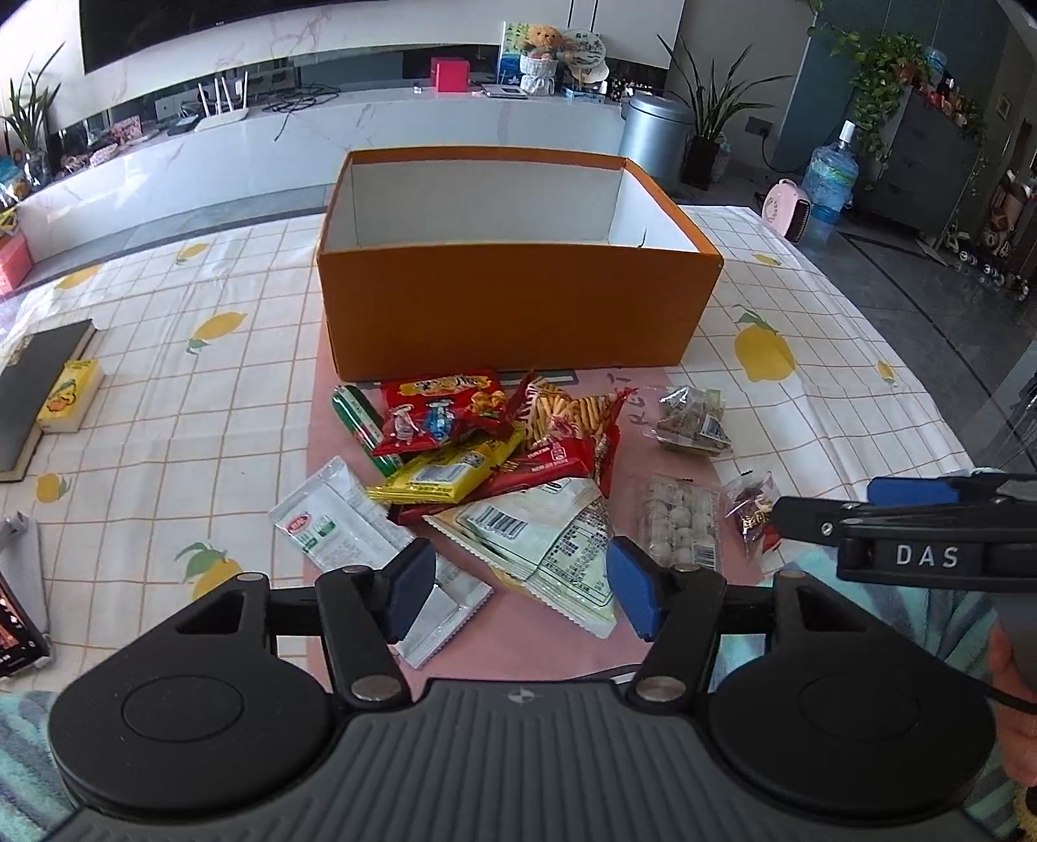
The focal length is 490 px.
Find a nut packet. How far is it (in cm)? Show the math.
Location: (430, 413)
Endpoints: (386, 418), (507, 403)
Apparent size = √((507 − 386)² + (418 − 403)²) = 122 px
True size ≈ 7.5 cm
Distance from the camera = focal length × true size / apparent size = 490 × 7.5 / 122 = 30.1 cm
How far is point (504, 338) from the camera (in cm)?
35.4
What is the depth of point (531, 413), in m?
0.308
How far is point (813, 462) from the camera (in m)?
0.362
